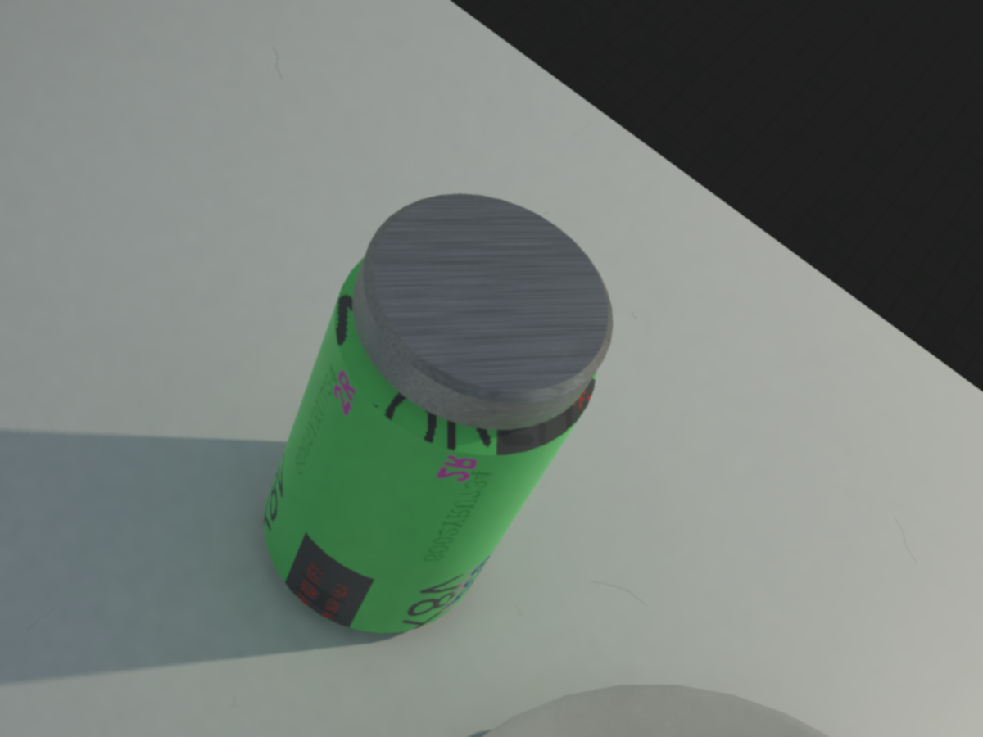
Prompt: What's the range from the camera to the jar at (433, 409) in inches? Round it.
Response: 12

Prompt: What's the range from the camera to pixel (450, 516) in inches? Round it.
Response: 14

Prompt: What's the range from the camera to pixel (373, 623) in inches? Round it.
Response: 16

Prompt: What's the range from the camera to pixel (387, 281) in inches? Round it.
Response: 13

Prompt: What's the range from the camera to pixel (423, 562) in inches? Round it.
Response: 14

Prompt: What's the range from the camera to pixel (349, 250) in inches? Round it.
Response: 19

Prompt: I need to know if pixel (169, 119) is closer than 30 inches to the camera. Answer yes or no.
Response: yes

